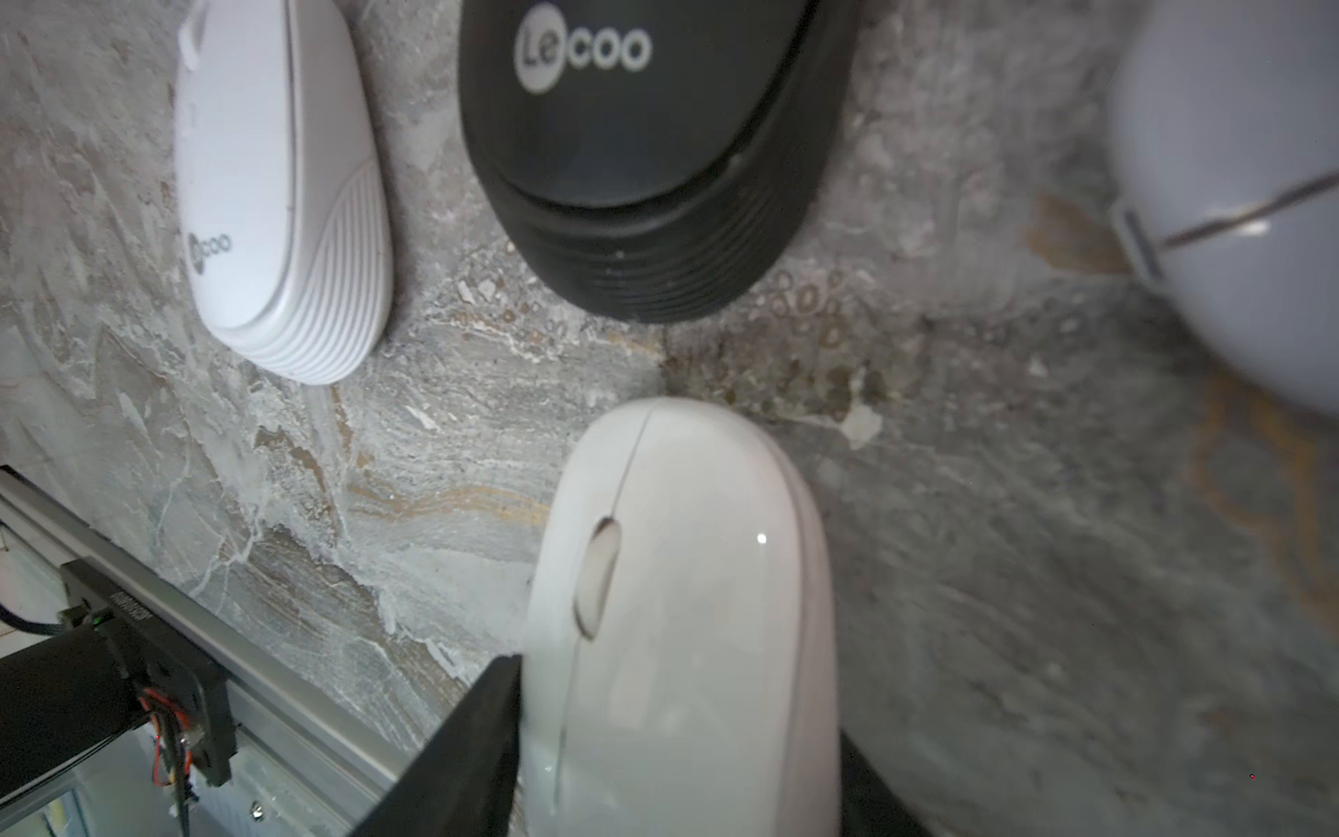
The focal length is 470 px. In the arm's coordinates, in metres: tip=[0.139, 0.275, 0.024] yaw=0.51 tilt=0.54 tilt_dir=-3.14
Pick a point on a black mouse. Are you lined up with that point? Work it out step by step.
Black mouse: at (648, 117)
Going straight down, the gripper lands at: (645, 679)
Offset right in the image ≈ 0.009 m
Offset up in the image ≈ 0.090 m
Image right, in the arm's axes = (cos(yaw), sin(yaw)) = (cos(0.51), sin(0.51)) = (0.873, 0.488)
Image up, in the arm's axes = (-sin(yaw), cos(yaw)) = (-0.488, 0.873)
Move = offset right × image right + offset up × image up = 0.009 × (0.873, 0.488) + 0.090 × (-0.488, 0.873) = (-0.036, 0.083) m
New position = tip + move = (0.139, 0.275) + (-0.036, 0.083) = (0.103, 0.358) m
Distance to move = √((-0.036)² + 0.083²) = 0.090 m
Lined up (within 0.02 m)? 0.090 ≥ 0.02, so no
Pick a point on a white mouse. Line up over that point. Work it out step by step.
White mouse: at (281, 201)
Going straight down, the gripper lands at: (645, 679)
Offset right in the image ≈ -0.081 m
Offset up in the image ≈ 0.089 m
Image right, in the arm's axes = (cos(yaw), sin(yaw)) = (cos(0.51), sin(0.51)) = (0.873, 0.488)
Image up, in the arm's axes = (-sin(yaw), cos(yaw)) = (-0.488, 0.873)
Move = offset right × image right + offset up × image up = -0.081 × (0.873, 0.488) + 0.089 × (-0.488, 0.873) = (-0.114, 0.038) m
New position = tip + move = (0.139, 0.275) + (-0.114, 0.038) = (0.025, 0.313) m
Distance to move = √((-0.114)² + 0.038²) = 0.120 m
Lined up before moving (within 0.02 m)? 0.120 ≥ 0.02, so no
